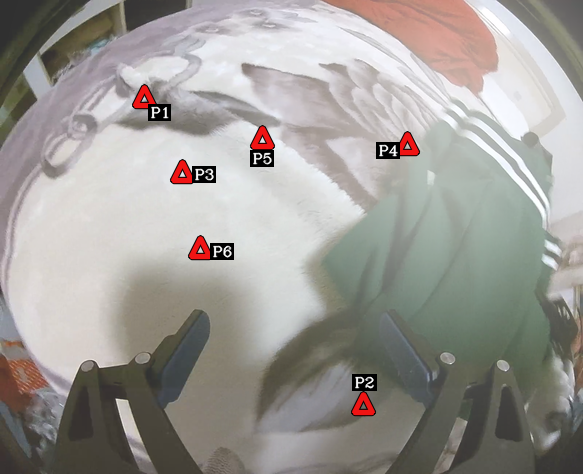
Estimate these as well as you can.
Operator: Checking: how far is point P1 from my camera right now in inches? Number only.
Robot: 7.3
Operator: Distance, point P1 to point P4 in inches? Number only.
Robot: 14.8
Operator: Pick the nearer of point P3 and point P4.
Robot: point P3
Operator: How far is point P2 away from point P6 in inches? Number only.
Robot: 8.5
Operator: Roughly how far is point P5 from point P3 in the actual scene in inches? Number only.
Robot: 3.2
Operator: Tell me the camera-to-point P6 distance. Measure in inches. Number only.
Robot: 6.7
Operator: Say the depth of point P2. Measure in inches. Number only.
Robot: 7.2
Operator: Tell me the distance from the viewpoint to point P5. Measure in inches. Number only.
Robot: 7.5
